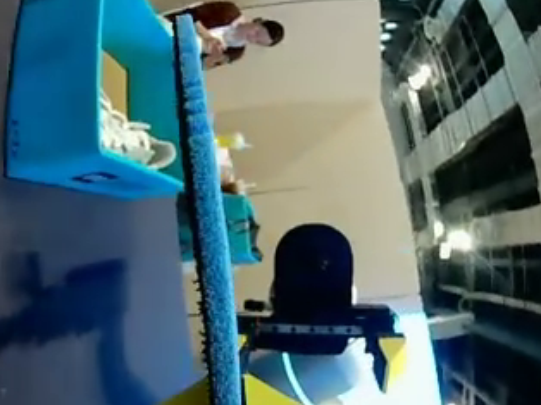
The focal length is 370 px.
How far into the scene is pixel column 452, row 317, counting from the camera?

Depth: 552.3 centimeters.

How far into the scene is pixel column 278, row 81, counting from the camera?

Depth: 265.4 centimeters.

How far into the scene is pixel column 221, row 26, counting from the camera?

Depth: 201.3 centimeters.

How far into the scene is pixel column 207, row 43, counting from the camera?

Depth: 202.1 centimeters.

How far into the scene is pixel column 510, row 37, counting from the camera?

Depth: 372.6 centimeters.

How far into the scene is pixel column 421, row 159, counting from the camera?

Depth: 647.4 centimeters.

